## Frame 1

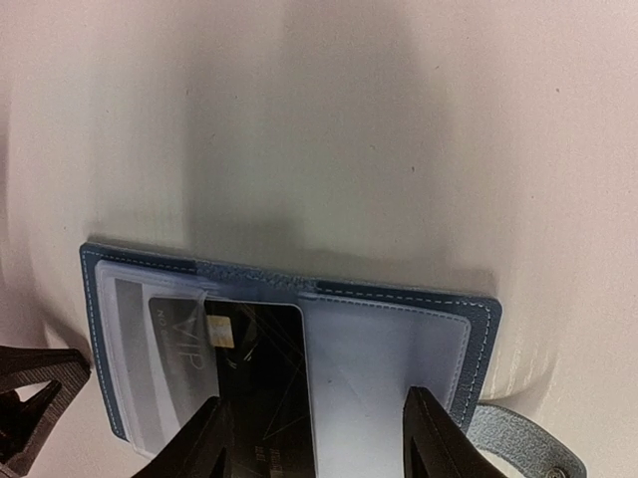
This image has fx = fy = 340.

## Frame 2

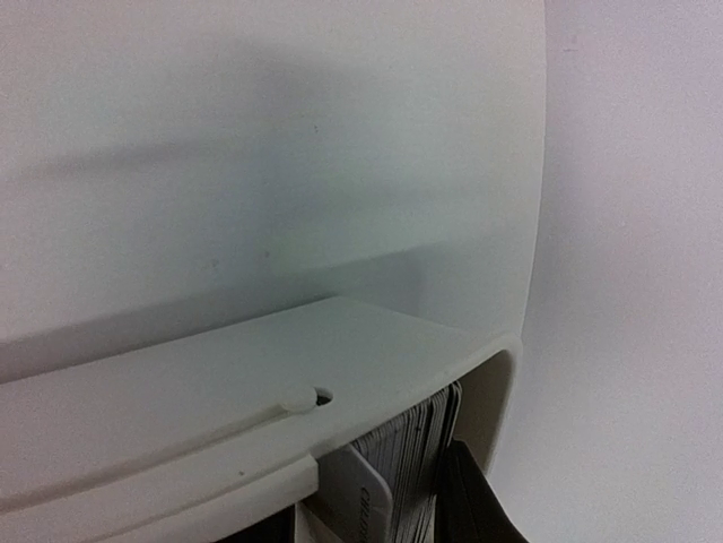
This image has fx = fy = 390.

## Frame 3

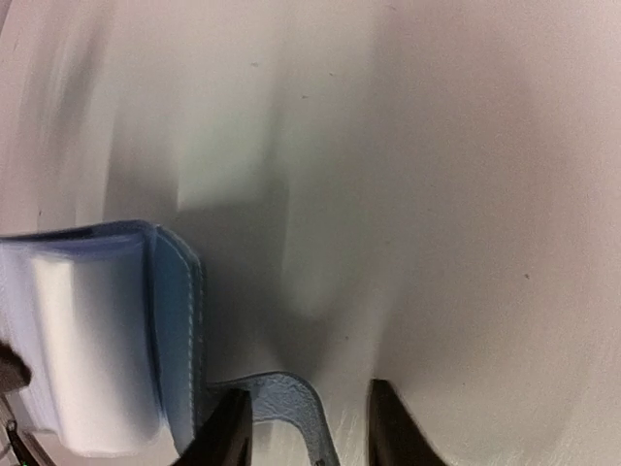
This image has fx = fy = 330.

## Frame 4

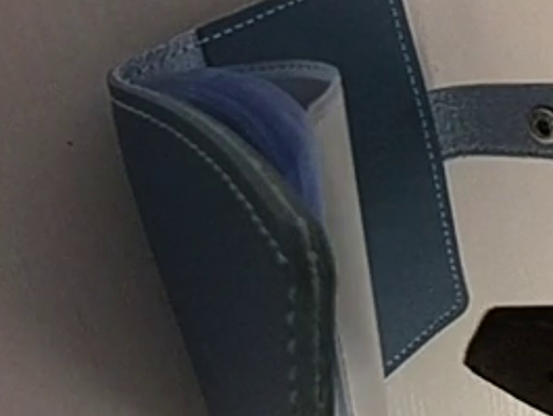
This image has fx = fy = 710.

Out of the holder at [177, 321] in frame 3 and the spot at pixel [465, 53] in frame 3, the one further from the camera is the holder at [177, 321] in frame 3.
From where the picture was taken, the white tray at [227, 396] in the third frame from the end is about 6.8 cm away.
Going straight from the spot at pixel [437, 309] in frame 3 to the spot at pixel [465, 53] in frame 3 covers 7.5 cm.
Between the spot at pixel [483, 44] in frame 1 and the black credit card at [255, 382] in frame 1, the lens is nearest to the spot at pixel [483, 44] in frame 1.
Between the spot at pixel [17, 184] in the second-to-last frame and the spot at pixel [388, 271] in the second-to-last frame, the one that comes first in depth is the spot at pixel [388, 271] in the second-to-last frame.
